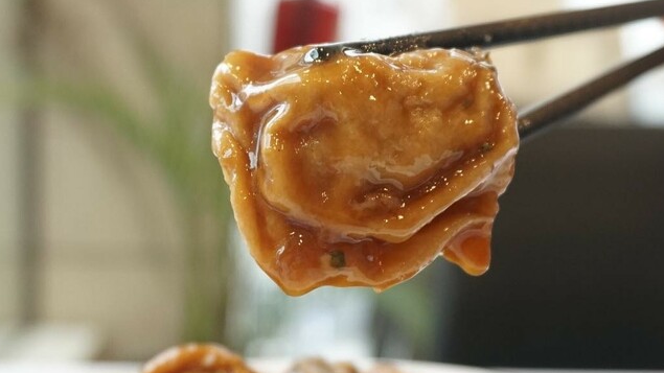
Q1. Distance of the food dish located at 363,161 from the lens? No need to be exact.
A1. Around 24 centimetres

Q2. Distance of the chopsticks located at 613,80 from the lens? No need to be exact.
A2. Around 29 centimetres

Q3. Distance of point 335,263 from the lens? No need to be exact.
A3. Around 25 centimetres

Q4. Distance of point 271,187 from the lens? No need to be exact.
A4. Around 24 centimetres

